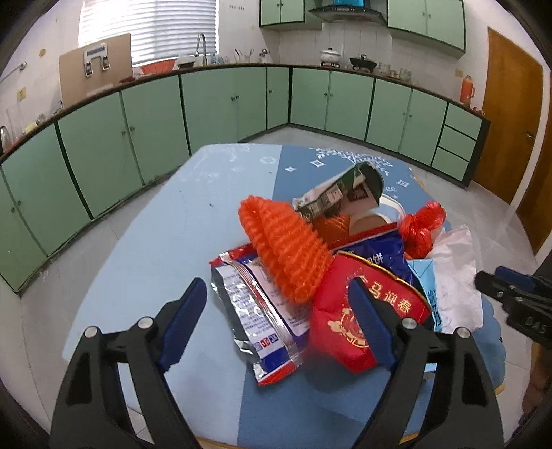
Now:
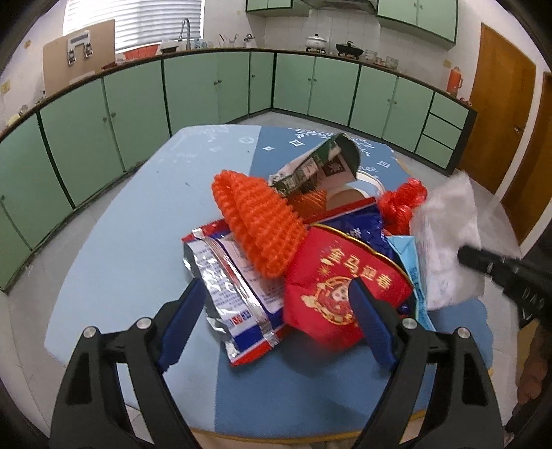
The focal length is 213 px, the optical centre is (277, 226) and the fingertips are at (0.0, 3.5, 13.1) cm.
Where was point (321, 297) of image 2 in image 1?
[346, 322]
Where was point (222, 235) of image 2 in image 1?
[249, 259]
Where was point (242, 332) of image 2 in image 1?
[269, 354]
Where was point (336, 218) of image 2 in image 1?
[360, 243]
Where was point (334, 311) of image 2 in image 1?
[358, 335]
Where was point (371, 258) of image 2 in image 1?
[392, 284]
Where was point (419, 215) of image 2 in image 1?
[438, 239]
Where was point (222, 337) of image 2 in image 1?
[249, 359]
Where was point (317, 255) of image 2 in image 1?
[343, 282]
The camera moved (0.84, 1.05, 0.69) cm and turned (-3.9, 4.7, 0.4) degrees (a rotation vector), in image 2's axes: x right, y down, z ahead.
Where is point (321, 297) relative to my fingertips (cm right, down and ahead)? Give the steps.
Match in image 1: (346, 322)
Lens distortion: too large to triangulate
Depth by eye ≈ 13.9 cm
Right of the camera ≈ 3.0 cm
Down from the camera ≈ 4.9 cm
From the fingertips = (right, down, depth) - fingertips = (3.0, 4.9, 13.9) - (0.0, 3.5, 13.1) = (3.0, 1.4, 0.8) cm
Between the fingers? maybe
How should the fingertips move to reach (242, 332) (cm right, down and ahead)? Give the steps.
Match in image 1: (269, 354)
Lens distortion: too large to triangulate
Depth by eye ≈ 13.6 cm
Right of the camera ≈ -2.5 cm
Down from the camera ≈ 7.5 cm
From the fingertips = (right, down, depth) - fingertips = (-2.5, 7.5, 13.6) - (0.0, 3.5, 13.1) = (-2.5, 4.0, 0.5) cm
Between the fingers? no
